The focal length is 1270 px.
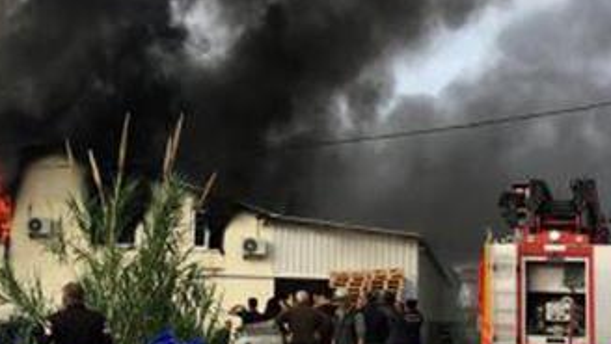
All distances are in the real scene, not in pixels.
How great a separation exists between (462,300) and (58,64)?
14.9 m

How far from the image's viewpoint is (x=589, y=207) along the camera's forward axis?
20283 mm

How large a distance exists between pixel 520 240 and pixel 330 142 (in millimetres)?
15870

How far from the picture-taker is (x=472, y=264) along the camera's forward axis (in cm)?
3741

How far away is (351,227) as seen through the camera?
32853mm

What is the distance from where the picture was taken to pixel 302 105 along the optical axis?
3291 cm

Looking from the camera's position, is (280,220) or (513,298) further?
(280,220)

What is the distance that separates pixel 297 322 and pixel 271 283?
1774 cm

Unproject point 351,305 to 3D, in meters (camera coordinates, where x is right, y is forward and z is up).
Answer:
(0.58, 16.19, -1.71)

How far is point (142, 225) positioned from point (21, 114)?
17.6m

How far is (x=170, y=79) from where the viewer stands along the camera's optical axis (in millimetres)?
31036

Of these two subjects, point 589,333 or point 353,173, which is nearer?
point 589,333

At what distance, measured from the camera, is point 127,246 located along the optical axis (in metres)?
11.8

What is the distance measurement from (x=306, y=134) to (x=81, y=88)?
706 cm

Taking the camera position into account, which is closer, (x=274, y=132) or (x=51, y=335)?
(x=51, y=335)

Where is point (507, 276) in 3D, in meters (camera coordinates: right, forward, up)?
(3.01, 19.20, -1.56)

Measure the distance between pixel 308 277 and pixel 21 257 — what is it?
7368 millimetres

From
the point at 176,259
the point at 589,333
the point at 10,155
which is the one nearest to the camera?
the point at 176,259

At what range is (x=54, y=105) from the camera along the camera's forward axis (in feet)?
95.3

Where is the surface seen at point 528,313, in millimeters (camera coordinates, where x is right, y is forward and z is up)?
(3311, 19183, -2116)

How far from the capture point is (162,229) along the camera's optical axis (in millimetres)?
11792

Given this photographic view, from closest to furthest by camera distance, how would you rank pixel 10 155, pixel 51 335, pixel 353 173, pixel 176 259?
pixel 51 335 < pixel 176 259 < pixel 10 155 < pixel 353 173

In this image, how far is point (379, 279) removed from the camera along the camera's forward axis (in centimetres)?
3072
